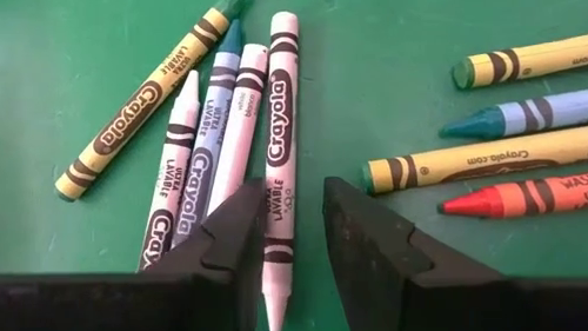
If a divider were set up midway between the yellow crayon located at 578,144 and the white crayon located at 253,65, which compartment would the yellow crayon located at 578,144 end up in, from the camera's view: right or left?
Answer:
right
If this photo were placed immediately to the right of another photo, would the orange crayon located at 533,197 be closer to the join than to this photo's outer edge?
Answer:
no
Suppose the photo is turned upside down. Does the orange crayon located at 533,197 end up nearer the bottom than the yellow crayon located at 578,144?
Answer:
no
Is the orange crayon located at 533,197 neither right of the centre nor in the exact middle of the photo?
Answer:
no
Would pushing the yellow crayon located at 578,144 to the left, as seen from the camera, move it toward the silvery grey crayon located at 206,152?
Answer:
yes
